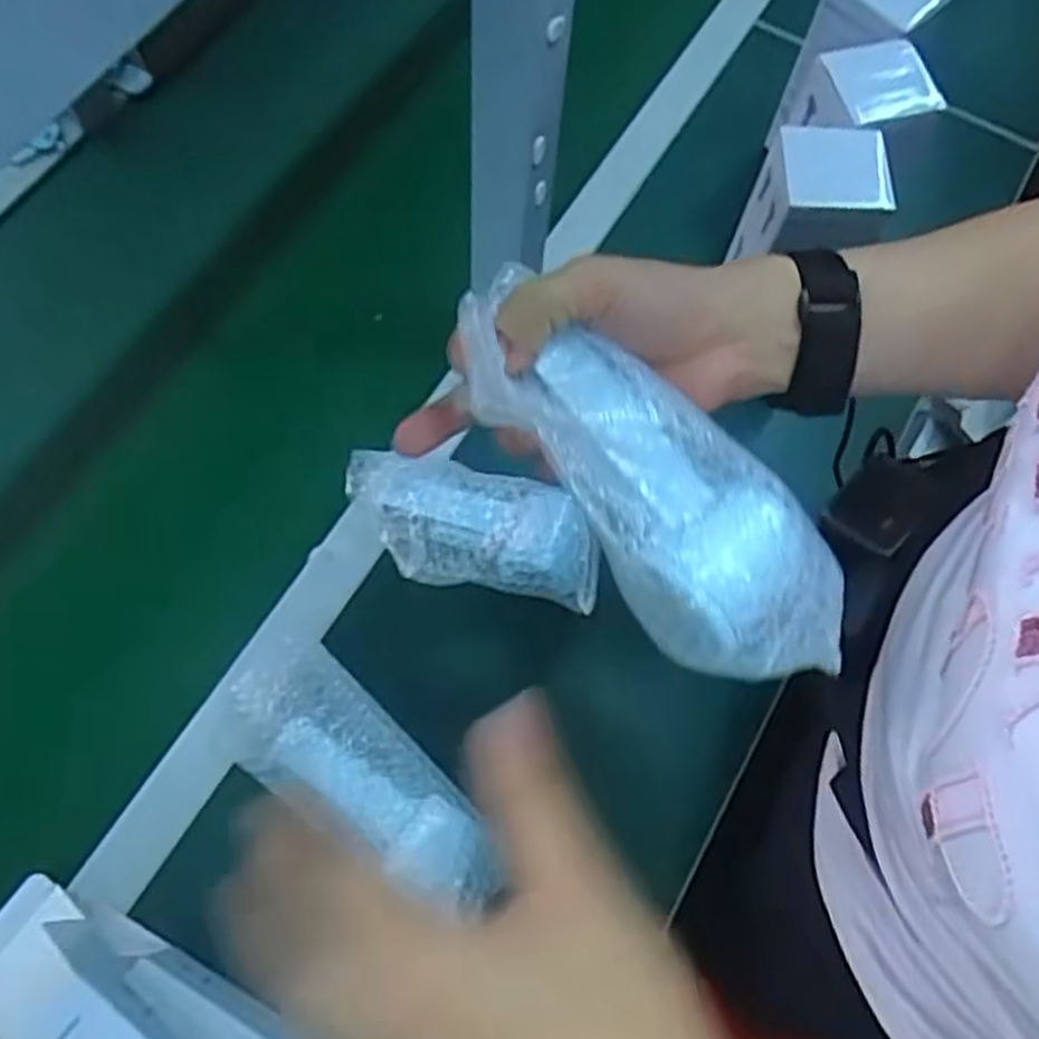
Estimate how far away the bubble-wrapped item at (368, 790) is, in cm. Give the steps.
Endpoints: (250, 671), (478, 910)
Physical size: about 20.1 cm
Apparent size = sqrt((478 - 250)^2 + (910 - 671)^2) = 330 px
Focal length: about 870 px
Distance from the camera = focal length * physical size / apparent size = 870 * 20.1 / 330 = 53.0 cm
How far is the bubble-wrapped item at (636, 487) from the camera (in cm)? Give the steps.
Endpoints: (506, 264), (836, 674)
Physical size: about 20.8 cm
Apparent size = sqrt((836 - 506)^2 + (674 - 264)^2) = 526 px
Distance from the camera = focal length * physical size / apparent size = 870 * 20.8 / 526 = 34.4 cm
